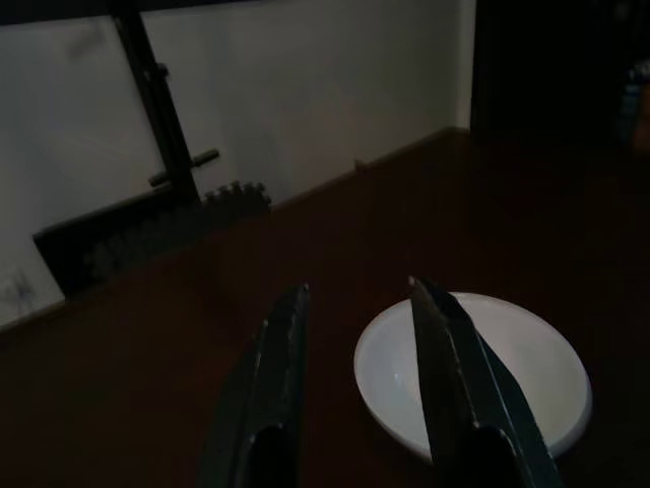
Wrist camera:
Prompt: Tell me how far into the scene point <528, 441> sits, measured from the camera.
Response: around 2.5 inches

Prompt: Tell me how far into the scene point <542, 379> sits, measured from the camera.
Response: around 10.8 inches

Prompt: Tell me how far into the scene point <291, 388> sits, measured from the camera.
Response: around 2.8 inches

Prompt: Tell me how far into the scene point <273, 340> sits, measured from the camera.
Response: around 3.2 inches

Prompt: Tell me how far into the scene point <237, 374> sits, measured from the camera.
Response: around 3.0 inches

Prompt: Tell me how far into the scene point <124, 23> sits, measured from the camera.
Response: around 37.1 inches

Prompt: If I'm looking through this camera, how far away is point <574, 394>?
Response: around 10.0 inches

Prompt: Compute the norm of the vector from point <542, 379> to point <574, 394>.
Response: around 0.9 inches

